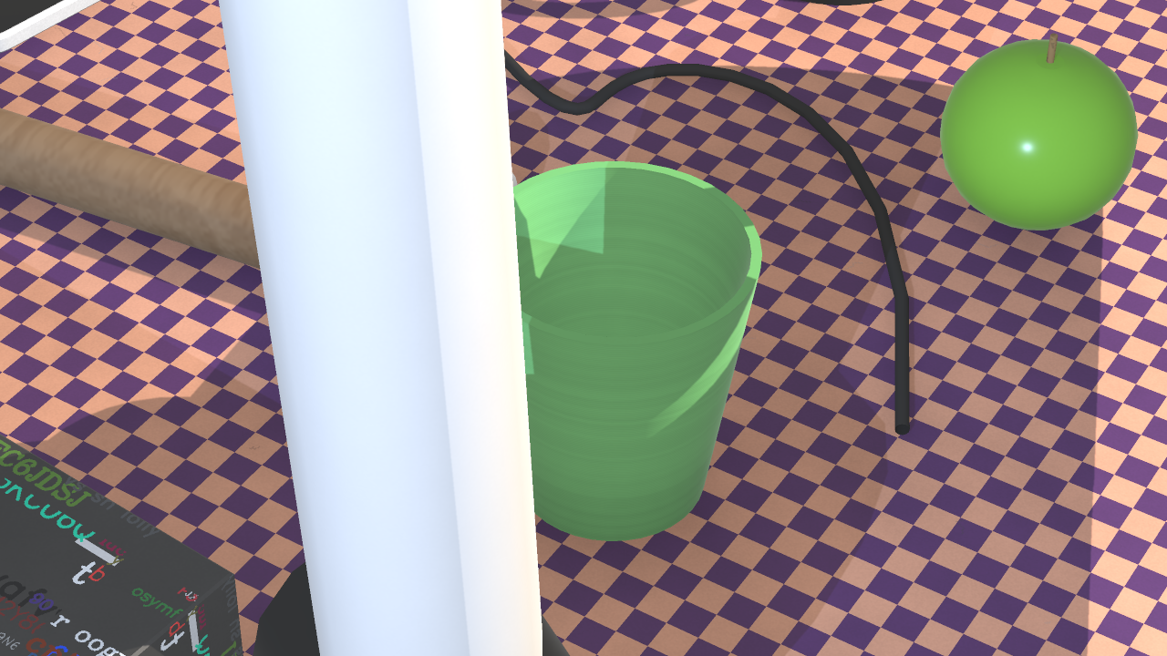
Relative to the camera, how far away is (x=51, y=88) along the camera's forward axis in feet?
3.040

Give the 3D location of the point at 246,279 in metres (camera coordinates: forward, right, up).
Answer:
(0.848, -0.111, 0.016)

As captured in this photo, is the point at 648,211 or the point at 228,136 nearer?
the point at 648,211

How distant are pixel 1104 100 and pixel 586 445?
22.8 cm

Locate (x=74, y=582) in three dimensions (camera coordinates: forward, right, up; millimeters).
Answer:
(666, -131, -66)

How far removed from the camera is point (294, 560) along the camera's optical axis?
751 millimetres

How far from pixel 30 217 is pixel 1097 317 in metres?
0.356

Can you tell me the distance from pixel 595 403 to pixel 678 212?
0.073m

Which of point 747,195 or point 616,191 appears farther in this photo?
point 747,195

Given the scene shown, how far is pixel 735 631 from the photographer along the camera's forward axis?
2.404 feet

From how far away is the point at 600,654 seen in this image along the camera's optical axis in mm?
725

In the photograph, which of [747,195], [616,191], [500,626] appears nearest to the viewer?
[500,626]

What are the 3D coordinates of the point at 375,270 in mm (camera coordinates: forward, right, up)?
(464, -37, 10)

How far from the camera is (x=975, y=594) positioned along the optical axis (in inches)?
29.32

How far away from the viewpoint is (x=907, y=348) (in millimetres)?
820

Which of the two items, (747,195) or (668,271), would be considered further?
(747,195)

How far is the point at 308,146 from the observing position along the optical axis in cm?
44.7

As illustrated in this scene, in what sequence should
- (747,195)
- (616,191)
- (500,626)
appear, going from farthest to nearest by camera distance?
(747,195), (616,191), (500,626)

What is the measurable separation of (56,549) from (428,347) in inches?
9.05

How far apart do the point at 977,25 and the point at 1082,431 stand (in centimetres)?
22.2

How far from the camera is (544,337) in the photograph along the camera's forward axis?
69.8cm

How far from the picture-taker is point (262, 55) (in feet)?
1.443

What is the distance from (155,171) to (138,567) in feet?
0.700
